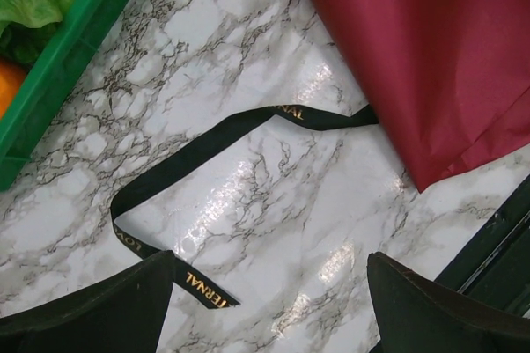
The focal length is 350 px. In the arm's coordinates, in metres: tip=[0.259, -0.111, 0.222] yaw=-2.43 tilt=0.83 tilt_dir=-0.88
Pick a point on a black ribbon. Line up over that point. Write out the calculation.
Black ribbon: pixel (238, 125)
Spot straight below the gripper: (275, 225)
Gap right in the image ≈ -0.037 m
Gap up in the image ≈ 0.102 m
Image right, in the arm's axes = (cos(yaw), sin(yaw)) = (cos(-2.43), sin(-2.43)) = (-0.757, -0.653)
Image up, in the arm's axes = (-sin(yaw), cos(yaw)) = (0.653, -0.757)
Move = gap right * image right + gap up * image up = -0.037 * (-0.757, -0.653) + 0.102 * (0.653, -0.757) = (0.095, -0.053) m
New position = tip + move = (0.259, -0.111) + (0.095, -0.053) = (0.354, -0.164) m
Distance to move = sqrt(0.095^2 + (-0.053)^2) = 0.109 m
Lined up before moving (within 0.02 m)? 0.109 >= 0.02, so no
